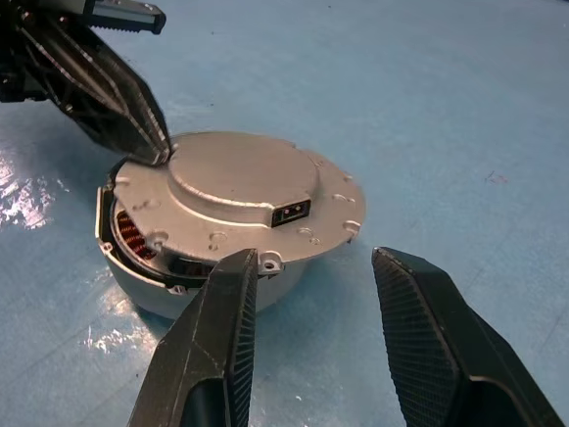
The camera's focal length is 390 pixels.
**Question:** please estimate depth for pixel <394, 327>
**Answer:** 8.7 cm

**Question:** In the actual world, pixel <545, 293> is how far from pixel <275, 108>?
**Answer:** 19.0 cm

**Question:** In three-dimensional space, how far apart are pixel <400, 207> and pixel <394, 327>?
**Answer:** 13.8 cm

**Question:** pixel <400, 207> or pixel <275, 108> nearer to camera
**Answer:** pixel <400, 207>

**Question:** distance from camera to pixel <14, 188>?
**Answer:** 21.3 cm

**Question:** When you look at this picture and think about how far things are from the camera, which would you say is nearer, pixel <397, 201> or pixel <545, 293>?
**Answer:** pixel <545, 293>

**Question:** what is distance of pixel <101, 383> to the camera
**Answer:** 14.8 cm

